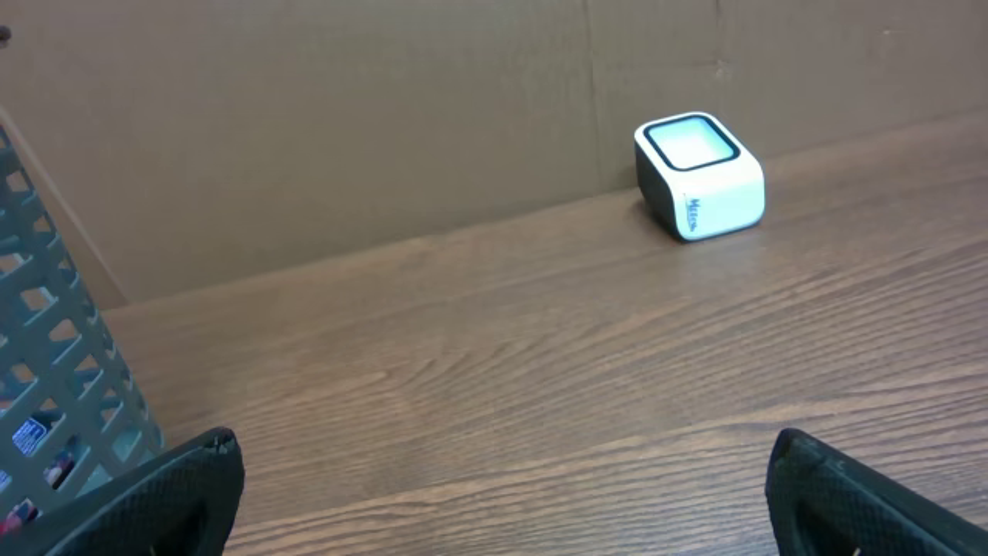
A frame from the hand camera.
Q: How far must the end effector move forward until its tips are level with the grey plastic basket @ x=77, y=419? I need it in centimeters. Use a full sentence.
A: Only counting the approach direction, the grey plastic basket @ x=77, y=419 is forward of the fingertip plane by 11.6 centimeters.
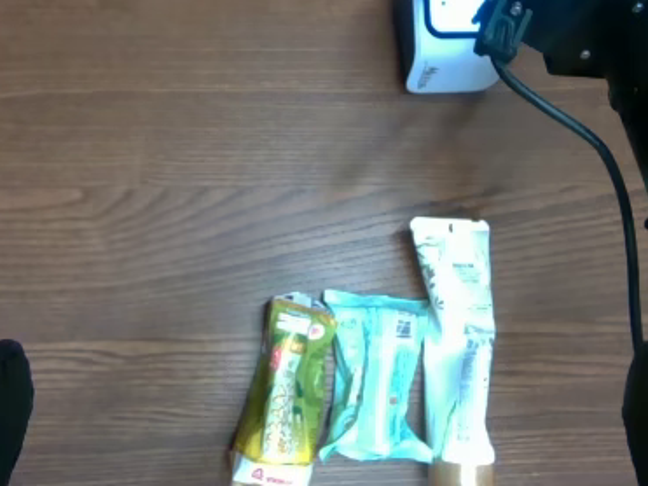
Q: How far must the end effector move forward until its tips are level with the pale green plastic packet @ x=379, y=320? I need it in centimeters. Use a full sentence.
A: Only counting the approach direction, the pale green plastic packet @ x=379, y=320 is forward of the fingertip plane by 27.8 centimeters.
